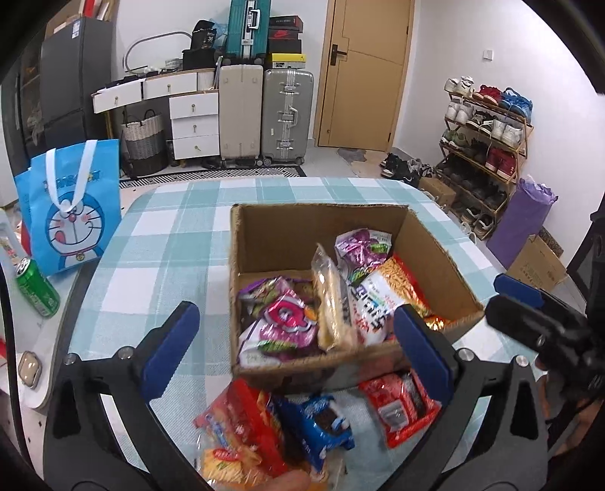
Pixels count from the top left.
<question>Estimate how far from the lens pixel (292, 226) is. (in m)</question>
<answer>0.24</answer>
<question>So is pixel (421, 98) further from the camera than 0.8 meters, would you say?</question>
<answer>Yep.</answer>
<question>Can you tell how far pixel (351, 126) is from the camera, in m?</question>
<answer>2.15</answer>
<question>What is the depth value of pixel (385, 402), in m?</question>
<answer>0.16</answer>
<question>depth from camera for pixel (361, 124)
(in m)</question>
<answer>2.16</answer>
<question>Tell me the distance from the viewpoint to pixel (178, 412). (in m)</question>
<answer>0.15</answer>
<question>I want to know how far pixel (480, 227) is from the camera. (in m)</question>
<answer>1.21</answer>
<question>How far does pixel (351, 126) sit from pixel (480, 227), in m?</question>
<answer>1.58</answer>
